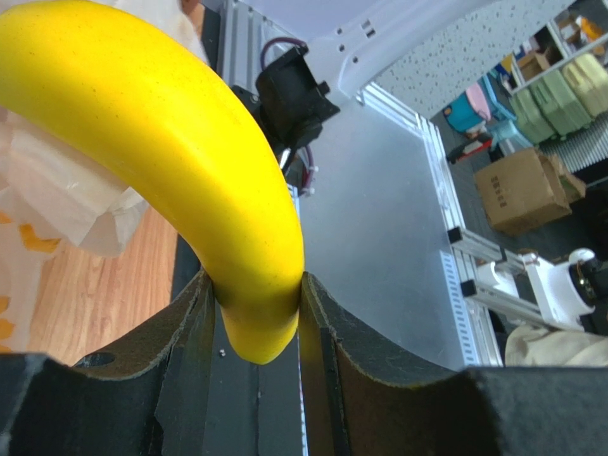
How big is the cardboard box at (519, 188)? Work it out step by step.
Physical span ≈ 59.1 cm
Edges: (506, 156), (536, 227)
Span in pixels = √((536 - 506)² + (227 - 156)²) = 77 px
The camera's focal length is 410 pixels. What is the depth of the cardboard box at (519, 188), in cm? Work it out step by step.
Distance from the camera = focal length × physical span / span in pixels = 410 × 59.1 / 77 = 314.7 cm
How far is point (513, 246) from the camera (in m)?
3.215
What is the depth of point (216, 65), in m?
0.597
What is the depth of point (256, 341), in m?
0.145
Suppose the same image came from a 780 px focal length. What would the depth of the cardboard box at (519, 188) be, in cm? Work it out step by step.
Distance from the camera = focal length × physical span / span in pixels = 780 × 59.1 / 77 = 598.7 cm
